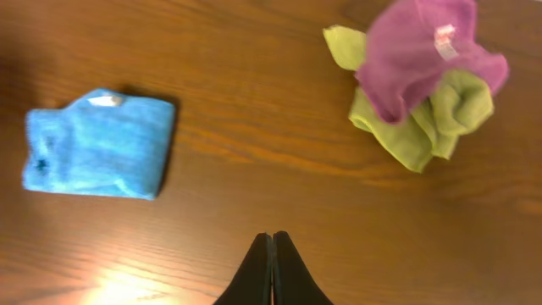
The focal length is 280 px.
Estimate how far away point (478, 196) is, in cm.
38.7
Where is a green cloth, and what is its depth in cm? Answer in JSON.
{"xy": [456, 109], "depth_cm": 36.9}
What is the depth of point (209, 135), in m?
0.37
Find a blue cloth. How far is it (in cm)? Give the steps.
Position in the image: (98, 145)
Opposite edges: (94, 194), (102, 89)
Size in the image = √((102 - 94)² + (194 - 89)²) = 105 px
Actual size ≈ 12.7 cm
Distance from the camera = focal length × actual size / size in the image = 280 × 12.7 / 105 = 33.9 cm
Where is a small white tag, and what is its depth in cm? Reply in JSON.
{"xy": [107, 101], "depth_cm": 32.8}
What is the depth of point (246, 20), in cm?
40.7
